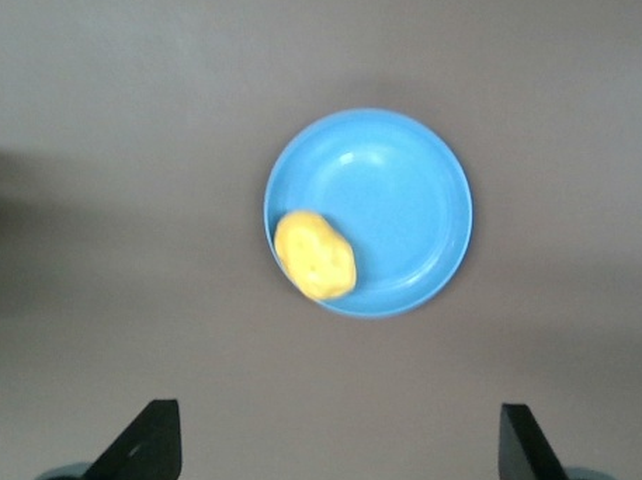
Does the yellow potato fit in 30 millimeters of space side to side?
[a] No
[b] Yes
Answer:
a
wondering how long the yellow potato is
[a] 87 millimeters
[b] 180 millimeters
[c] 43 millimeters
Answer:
a
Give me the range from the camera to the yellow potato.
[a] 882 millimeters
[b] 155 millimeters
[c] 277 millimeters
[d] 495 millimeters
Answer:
d
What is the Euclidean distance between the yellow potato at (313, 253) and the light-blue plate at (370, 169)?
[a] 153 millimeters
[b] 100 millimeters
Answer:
b
